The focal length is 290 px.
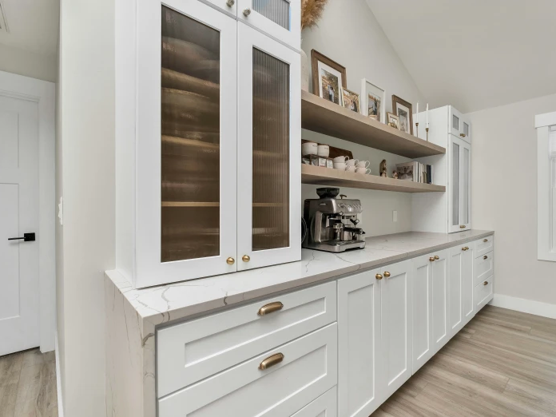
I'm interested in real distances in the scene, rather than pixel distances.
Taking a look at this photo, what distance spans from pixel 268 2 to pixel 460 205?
2.87m

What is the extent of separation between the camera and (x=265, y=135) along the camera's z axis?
1349 millimetres

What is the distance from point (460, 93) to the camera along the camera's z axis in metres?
3.30

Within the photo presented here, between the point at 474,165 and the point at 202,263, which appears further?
the point at 474,165

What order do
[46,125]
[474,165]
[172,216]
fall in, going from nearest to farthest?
[172,216] < [46,125] < [474,165]

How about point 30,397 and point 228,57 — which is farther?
point 30,397

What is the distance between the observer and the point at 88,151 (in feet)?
4.28

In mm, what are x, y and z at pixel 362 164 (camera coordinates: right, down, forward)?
(605, -311, 2078)

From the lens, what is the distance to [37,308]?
8.05 ft

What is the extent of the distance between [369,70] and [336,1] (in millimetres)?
657

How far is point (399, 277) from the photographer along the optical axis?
1675 mm

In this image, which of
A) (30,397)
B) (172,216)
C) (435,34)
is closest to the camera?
(172,216)

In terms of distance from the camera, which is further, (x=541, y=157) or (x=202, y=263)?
(x=541, y=157)

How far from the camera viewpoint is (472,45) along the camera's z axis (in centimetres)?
283

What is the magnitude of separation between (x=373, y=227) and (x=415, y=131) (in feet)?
3.82

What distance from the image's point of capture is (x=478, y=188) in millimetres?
3369

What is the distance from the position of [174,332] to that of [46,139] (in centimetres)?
238

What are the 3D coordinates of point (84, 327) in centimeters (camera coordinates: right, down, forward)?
(-84, 52, 131)

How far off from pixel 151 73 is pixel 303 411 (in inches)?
55.0

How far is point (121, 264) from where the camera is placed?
4.21 feet

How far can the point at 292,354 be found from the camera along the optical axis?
1117 millimetres

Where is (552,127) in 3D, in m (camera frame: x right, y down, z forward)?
(2.82, -0.83, 2.91)

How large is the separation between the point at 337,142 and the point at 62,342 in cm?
215
